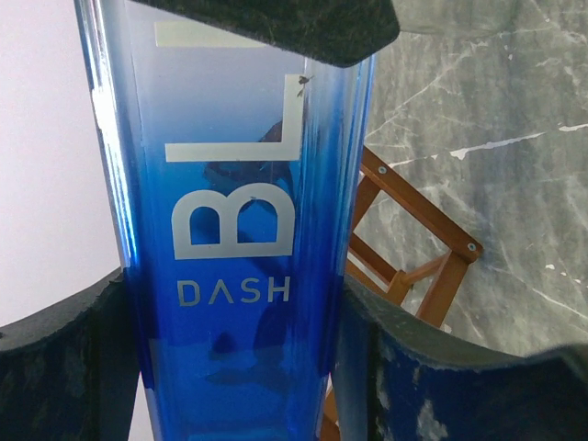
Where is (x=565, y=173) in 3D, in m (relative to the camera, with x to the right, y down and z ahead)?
(0.195, -0.034, 0.303)

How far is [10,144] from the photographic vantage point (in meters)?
0.531

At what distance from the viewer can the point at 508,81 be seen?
1.141ft

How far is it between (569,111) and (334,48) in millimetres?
295

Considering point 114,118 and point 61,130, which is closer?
point 114,118

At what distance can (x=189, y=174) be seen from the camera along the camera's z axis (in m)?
0.087

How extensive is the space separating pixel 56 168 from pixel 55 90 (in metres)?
0.114

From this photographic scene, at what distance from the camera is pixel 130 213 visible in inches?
3.50

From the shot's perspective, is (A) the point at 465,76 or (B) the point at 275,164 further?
(A) the point at 465,76

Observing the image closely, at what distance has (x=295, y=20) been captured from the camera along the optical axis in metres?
0.075

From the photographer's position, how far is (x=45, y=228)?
55.1 cm

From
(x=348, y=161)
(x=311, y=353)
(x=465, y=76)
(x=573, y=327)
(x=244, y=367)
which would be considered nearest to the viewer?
(x=311, y=353)

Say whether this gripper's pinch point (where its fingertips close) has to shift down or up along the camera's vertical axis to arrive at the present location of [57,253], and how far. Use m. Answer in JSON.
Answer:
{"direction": "down", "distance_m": 0.030}

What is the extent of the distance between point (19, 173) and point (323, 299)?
596 mm

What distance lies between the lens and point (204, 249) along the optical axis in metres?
0.096

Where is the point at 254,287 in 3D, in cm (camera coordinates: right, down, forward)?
(-1.2, 1.9, 11.4)

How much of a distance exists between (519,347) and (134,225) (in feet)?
1.145

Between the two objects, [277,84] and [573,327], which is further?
[573,327]

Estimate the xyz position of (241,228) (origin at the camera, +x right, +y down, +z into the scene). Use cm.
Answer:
(-1.3, 0.2, 9.5)

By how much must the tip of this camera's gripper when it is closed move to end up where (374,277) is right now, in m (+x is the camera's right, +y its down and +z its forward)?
(0.112, 0.048, 0.323)

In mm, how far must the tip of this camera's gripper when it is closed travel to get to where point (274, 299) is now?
44

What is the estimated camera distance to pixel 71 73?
551mm

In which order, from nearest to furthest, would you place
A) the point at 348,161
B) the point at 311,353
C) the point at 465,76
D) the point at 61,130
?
the point at 311,353 < the point at 348,161 < the point at 465,76 < the point at 61,130

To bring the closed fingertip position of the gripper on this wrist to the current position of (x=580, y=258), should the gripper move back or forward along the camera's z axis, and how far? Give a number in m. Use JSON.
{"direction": "forward", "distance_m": 0.145}

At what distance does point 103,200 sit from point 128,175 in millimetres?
551

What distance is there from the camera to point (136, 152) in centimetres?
8.3

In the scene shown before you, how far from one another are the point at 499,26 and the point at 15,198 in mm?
622
